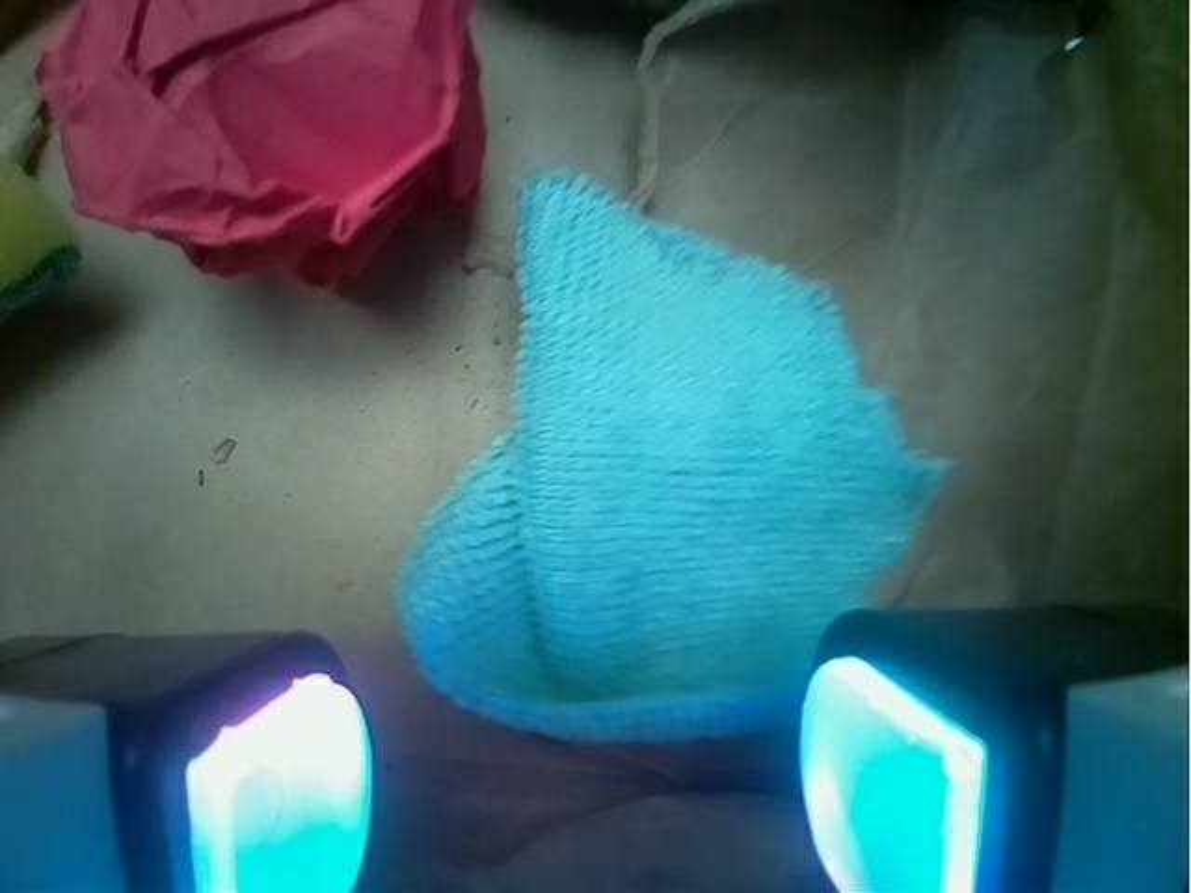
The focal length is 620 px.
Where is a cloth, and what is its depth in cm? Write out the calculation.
Pixel: (700, 488)
Edges: (604, 739), (755, 258)
Size in pixels = √((755 − 604)² + (739 − 258)²) = 504 px
Actual size ≈ 6.8 cm
Depth = focal length × actual size / size in pixels = 620 × 6.8 / 504 = 8.4 cm
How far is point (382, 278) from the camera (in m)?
0.105
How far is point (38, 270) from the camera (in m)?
0.077
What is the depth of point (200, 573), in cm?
9.6
